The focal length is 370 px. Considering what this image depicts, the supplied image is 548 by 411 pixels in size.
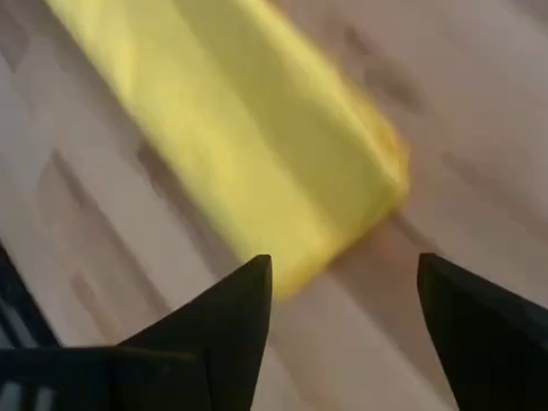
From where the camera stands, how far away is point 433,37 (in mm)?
147

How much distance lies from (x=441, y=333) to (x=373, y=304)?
7.5cm

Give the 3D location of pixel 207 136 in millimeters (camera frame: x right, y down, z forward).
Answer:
(-32, -34, 188)

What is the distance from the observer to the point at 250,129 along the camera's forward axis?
0.18 meters

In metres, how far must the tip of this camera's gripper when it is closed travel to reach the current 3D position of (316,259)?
0.06

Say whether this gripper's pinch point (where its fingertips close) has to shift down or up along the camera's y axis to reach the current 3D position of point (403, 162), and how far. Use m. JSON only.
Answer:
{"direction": "up", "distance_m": 0.037}

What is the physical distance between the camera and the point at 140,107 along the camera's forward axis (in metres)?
0.20

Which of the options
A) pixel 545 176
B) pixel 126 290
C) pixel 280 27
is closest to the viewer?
pixel 545 176

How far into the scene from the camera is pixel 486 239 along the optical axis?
0.14 metres

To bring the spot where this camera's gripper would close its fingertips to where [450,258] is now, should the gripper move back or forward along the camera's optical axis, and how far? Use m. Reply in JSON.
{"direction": "forward", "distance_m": 0.038}

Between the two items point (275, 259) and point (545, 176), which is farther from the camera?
point (275, 259)

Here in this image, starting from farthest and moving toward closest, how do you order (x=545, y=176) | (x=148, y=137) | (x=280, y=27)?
(x=148, y=137), (x=280, y=27), (x=545, y=176)

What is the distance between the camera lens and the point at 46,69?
0.26m

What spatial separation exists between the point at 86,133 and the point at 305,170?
15.7 cm

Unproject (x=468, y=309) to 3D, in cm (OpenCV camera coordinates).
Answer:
(4.1, 2.2, 7.4)

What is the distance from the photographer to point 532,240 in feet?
0.43

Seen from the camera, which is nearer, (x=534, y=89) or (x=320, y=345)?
(x=534, y=89)

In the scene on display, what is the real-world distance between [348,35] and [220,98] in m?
0.07

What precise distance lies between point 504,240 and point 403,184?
0.147 ft

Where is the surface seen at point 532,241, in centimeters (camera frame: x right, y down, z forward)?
(9.9, 1.4, 13.1)

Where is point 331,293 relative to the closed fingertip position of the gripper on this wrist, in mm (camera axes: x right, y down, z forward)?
(5, 22, 63)

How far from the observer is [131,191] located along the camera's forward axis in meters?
0.23

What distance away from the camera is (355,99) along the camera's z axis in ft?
0.53

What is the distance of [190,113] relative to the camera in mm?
192

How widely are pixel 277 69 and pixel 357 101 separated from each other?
39 millimetres
